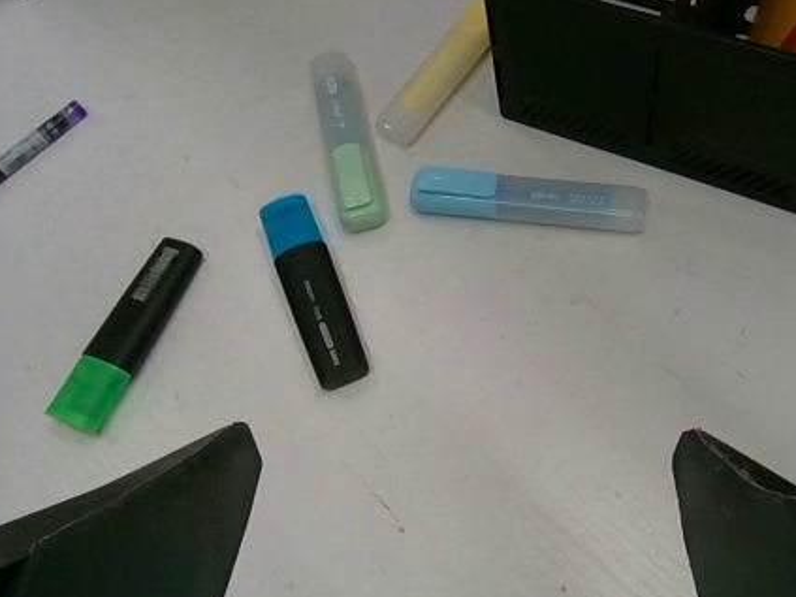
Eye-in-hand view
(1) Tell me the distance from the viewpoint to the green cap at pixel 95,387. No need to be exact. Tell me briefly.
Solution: From the lens, the green cap at pixel 95,387 is about 342 mm away.
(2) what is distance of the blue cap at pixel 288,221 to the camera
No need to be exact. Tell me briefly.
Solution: Measured from the camera, the blue cap at pixel 288,221 is 367 mm away.
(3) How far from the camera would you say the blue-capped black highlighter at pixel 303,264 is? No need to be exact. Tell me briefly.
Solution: The blue-capped black highlighter at pixel 303,264 is at a depth of 356 mm.
